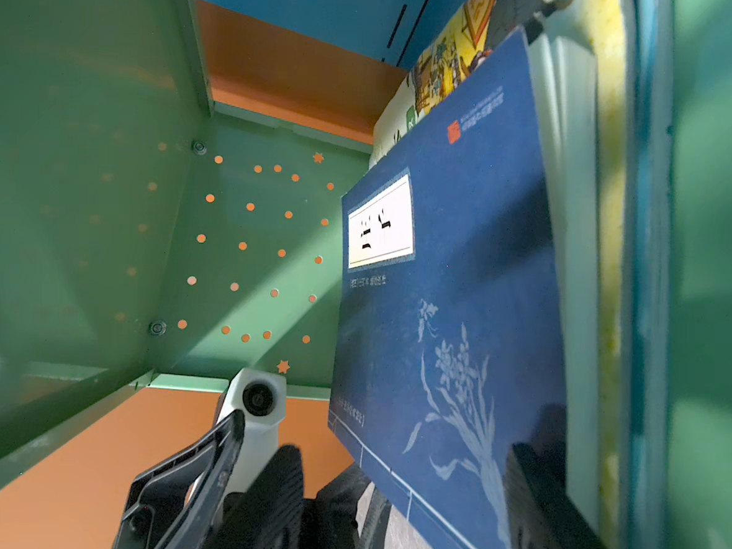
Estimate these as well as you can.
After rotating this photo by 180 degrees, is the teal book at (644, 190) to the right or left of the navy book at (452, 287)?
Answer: left
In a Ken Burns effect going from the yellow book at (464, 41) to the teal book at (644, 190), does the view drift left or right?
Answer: right
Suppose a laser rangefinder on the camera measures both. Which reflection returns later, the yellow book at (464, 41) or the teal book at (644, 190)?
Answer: the yellow book
